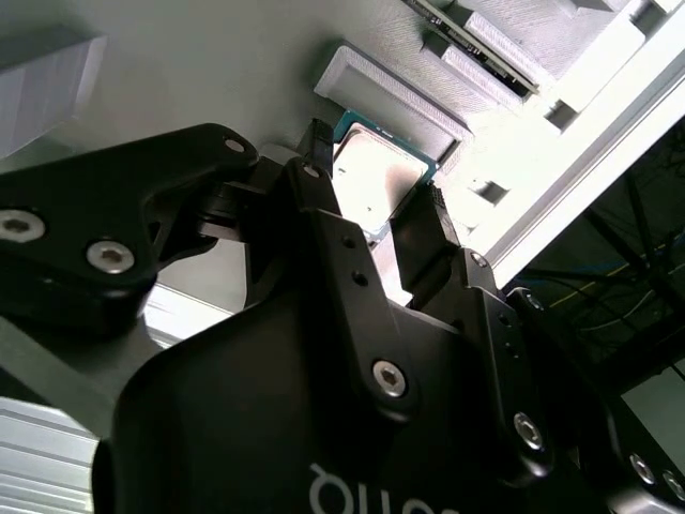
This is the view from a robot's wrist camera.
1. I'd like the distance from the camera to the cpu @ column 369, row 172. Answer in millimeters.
150 millimeters
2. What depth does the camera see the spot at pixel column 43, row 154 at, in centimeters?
16.4 centimeters
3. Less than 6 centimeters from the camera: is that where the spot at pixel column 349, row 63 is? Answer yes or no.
no
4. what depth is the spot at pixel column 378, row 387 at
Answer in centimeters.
6.5 centimeters
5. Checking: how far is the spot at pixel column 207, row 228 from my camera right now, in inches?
4.3 inches
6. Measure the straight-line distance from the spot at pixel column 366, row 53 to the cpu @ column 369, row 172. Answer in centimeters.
4.1 centimeters
